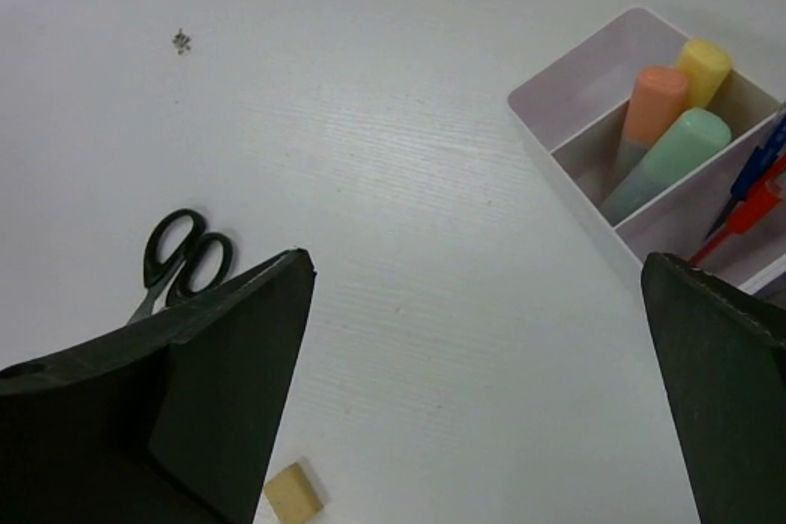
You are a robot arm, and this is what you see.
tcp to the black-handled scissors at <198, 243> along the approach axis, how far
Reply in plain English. Ignoring sideways offset, the black-handled scissors at <198, 243> is ahead of the fingertips along the approach axis by 15.0 centimetres.
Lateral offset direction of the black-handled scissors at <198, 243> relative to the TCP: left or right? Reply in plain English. From the hand's current position, the black-handled scissors at <198, 243> is to the left.
